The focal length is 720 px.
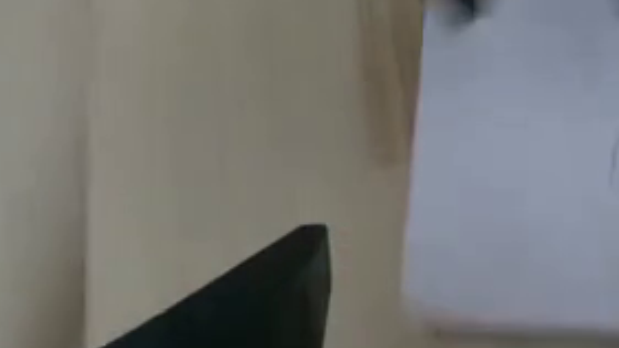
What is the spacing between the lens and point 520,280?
0.14 m

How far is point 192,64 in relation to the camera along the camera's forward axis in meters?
0.18

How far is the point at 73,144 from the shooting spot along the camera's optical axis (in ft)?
0.59

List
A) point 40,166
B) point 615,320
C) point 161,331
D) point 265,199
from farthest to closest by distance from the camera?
point 40,166, point 265,199, point 615,320, point 161,331

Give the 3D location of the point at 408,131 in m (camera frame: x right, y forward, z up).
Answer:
(0.022, 0.153, 0.009)

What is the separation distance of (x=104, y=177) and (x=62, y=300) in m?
0.03

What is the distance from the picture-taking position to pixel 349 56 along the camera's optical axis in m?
0.16

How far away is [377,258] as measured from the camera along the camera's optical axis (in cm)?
14.6

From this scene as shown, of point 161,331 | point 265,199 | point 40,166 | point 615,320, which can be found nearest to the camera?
point 161,331

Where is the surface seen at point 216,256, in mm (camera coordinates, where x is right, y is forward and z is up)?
(-19, 158, -17)

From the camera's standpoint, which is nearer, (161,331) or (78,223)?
(161,331)

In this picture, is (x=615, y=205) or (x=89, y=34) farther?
(x=89, y=34)

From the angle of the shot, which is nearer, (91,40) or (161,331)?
(161,331)

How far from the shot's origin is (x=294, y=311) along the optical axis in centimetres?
8.9

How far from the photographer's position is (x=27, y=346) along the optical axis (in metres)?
0.17

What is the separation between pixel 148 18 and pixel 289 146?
5.5 centimetres

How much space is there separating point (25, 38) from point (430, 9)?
10.7 centimetres

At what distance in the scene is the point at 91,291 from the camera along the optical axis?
0.542 feet

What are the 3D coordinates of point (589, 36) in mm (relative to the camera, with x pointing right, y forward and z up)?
(61, 146, 30)

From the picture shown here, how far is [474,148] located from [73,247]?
92 millimetres

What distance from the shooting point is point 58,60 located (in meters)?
0.19

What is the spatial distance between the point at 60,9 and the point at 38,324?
0.266 ft

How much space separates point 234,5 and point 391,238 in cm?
7.3
